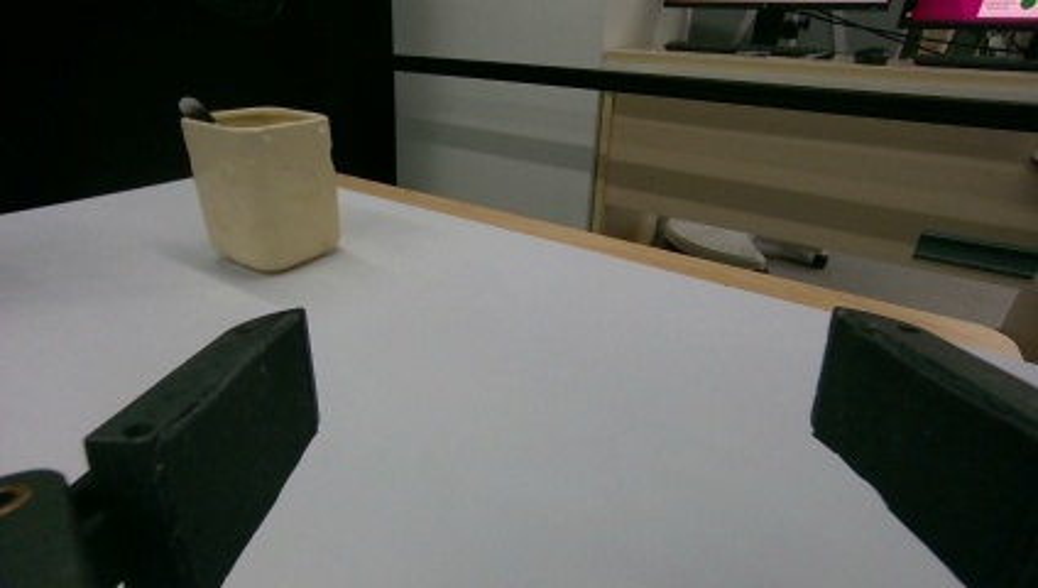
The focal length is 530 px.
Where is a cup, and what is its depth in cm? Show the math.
Location: (260, 153)
Endpoints: (198, 197), (334, 180)
Size in pixels = √((334 − 198)² + (197 − 180)²) = 137 px
Actual size ≈ 9.9 cm
Depth = focal length × actual size ÷ size in pixels = 530 × 9.9 ÷ 137 = 38.3 cm
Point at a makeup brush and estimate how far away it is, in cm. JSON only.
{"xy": [192, 109], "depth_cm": 38.0}
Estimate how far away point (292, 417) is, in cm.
8.4
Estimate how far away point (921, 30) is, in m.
1.446
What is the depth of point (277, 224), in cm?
38.4
